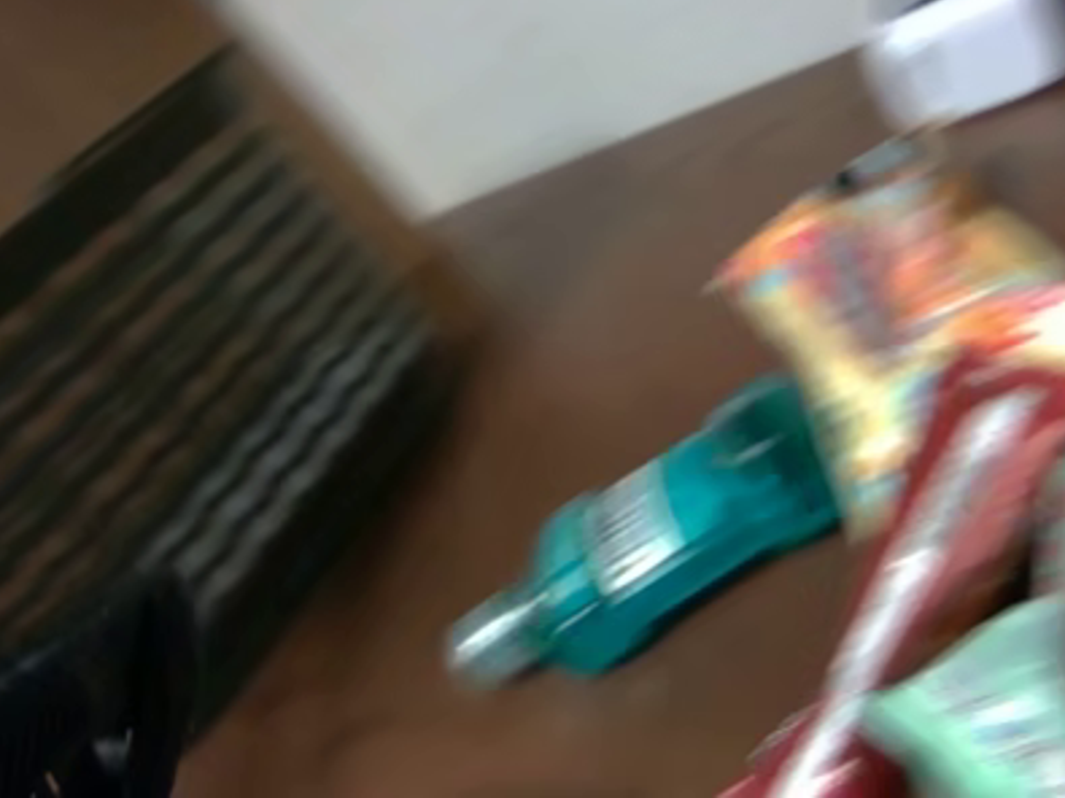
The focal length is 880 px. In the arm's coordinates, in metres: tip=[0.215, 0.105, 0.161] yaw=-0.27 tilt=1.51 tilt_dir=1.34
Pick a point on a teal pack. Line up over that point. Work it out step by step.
Teal pack: pixel (988, 726)
Spot straight below the gripper: below the image
Gap right in the image ≈ 0.006 m
Gap up in the image ≈ 0.063 m
Image right, in the arm's axes = (cos(yaw), sin(yaw)) = (cos(-0.27), sin(-0.27)) = (0.964, -0.267)
Image up, in the arm's axes = (-sin(yaw), cos(yaw)) = (0.267, 0.964)
Move = gap right · image right + gap up · image up = 0.006 · (0.964, -0.267) + 0.063 · (0.267, 0.964) = (0.023, 0.059) m
Target = tip + move = (0.215, 0.105) + (0.023, 0.059) = (0.238, 0.164) m
Length of the move = √(0.023² + 0.059²) = 0.063 m
Lined up already (within 0.02 m)? 0.063 ≥ 0.02, so no
